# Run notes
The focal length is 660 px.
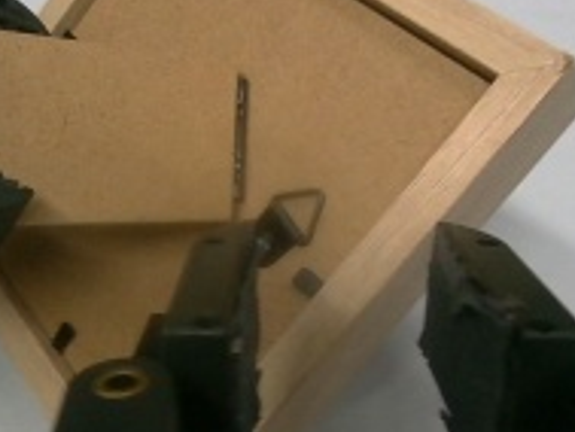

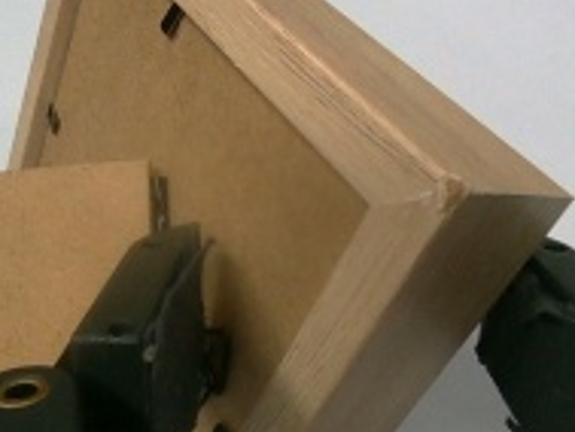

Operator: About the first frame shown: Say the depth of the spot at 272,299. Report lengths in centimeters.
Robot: 13.0 cm
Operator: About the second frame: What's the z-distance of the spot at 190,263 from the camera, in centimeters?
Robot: 8.6 cm
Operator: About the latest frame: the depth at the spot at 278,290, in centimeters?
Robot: 8.5 cm
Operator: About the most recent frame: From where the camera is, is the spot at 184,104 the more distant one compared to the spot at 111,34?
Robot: no
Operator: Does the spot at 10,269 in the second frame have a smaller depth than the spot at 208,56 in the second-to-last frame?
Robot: yes
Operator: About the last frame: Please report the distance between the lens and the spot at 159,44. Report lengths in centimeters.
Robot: 11.9 cm
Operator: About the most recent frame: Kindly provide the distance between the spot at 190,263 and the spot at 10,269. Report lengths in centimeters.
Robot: 5.1 cm
